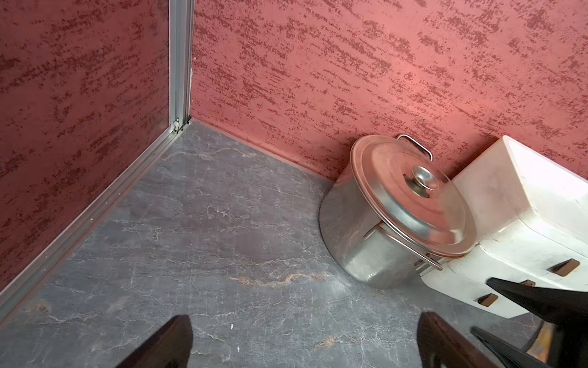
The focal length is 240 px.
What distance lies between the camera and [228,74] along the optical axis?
1.739 feet

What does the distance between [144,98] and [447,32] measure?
55.8 cm

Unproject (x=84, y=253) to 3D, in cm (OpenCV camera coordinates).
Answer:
(-28.6, 8.9, 33.5)

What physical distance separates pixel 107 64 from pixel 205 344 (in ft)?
1.280

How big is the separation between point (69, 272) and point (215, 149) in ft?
1.018

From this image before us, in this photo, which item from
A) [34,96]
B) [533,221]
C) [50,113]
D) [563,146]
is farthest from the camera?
[563,146]

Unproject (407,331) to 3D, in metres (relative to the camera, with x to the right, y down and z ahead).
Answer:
(0.215, 0.261, 0.431)

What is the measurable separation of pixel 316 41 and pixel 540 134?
1.641ft

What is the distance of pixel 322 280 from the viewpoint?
1.427ft

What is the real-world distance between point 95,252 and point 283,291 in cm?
27.7

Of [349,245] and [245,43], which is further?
[245,43]

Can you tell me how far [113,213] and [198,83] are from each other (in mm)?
317

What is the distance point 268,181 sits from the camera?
0.543 metres

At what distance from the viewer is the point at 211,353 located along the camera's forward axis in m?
0.312

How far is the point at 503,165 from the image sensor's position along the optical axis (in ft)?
1.415

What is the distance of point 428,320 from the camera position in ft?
0.278

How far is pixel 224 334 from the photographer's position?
0.330 metres

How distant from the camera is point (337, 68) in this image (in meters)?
0.477

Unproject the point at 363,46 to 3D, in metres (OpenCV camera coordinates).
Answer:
(0.130, -0.239, 0.442)

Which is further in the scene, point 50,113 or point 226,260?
point 226,260

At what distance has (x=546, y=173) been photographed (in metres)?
0.482

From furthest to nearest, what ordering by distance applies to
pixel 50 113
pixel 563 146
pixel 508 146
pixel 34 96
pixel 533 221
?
pixel 563 146, pixel 508 146, pixel 533 221, pixel 50 113, pixel 34 96

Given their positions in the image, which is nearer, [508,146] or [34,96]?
[34,96]
